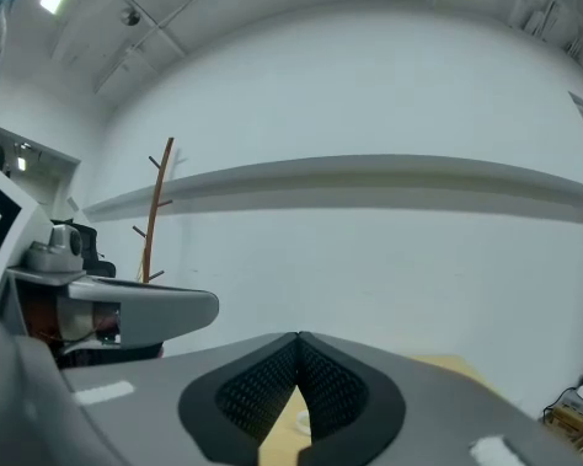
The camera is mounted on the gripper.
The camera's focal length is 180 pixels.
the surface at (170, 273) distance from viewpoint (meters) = 1.020
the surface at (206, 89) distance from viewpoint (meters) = 1.047
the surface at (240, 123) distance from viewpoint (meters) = 0.837
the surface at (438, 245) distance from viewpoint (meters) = 0.597
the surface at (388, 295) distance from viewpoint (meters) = 0.626
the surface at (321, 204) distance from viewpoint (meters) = 0.786
